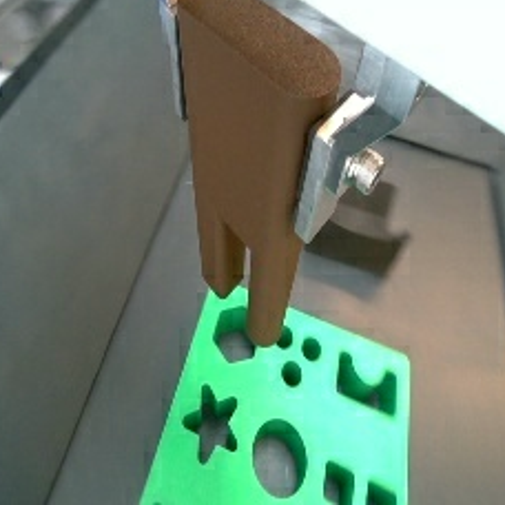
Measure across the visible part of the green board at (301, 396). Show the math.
True size ~ 24.0 cm
Edge pixels: (176, 396), (408, 396)
Size in the image = 408 - 176 = 232 px
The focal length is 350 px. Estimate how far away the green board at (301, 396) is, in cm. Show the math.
Distance = focal length * true size / size in the image = 350 * 24.0 / 232 = 36.2 cm
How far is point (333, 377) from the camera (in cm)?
36.4
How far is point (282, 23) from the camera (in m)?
0.122
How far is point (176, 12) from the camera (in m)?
0.134
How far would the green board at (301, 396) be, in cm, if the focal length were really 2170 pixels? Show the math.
Distance = focal length * true size / size in the image = 2170 * 24.0 / 232 = 224.5 cm
